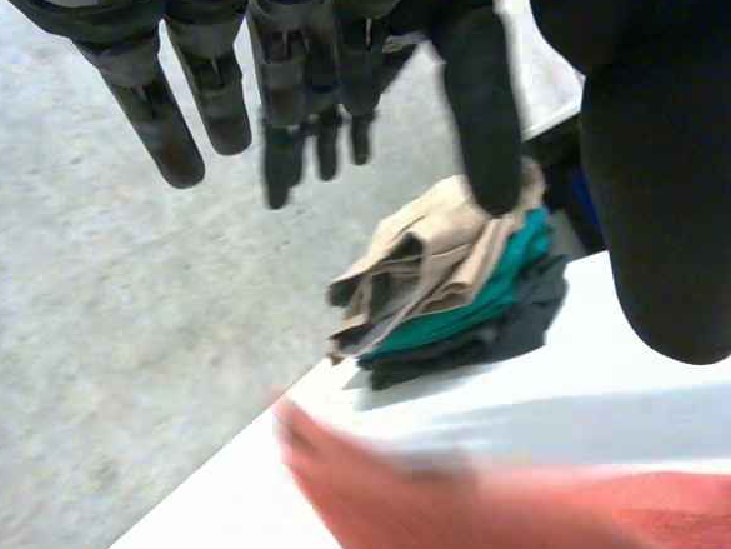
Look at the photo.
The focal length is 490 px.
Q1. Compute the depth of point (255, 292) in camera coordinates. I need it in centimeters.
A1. 81.0 centimeters

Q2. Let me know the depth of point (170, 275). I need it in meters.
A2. 0.720 meters

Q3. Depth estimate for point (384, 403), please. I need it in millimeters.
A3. 509 millimeters

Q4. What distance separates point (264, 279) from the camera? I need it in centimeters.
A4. 82.8 centimeters

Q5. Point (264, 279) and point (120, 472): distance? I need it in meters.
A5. 0.353 meters

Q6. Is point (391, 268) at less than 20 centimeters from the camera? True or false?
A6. False

